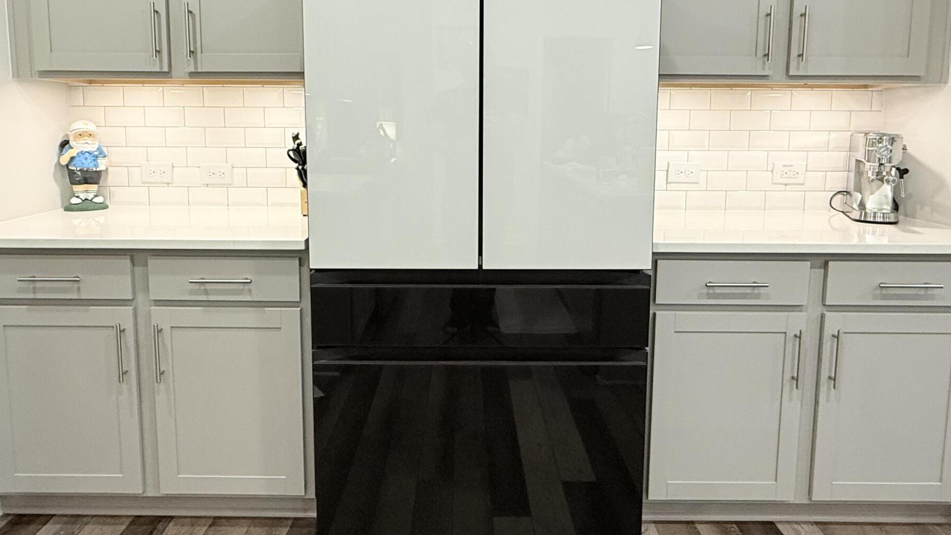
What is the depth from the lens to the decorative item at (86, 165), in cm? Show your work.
Opposite edges: (81, 120), (83, 211)
Real size parallel to the image plane ≈ 34.4 cm
Size in the image = √((83 - 81)² + (211 - 120)²) = 91 px
Focal length ≈ 640 px
Depth = focal length · real size / size in the image = 640 · 34.4 / 91 = 241.9 cm
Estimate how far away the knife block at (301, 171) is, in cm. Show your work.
Opposite edges: (290, 136), (308, 206)
Real size parallel to the image plane ≈ 26.5 cm
Size in the image = √((308 - 290)² + (206 - 136)²) = 72 px
Depth = focal length · real size / size in the image = 640 · 26.5 / 72 = 235.6 cm
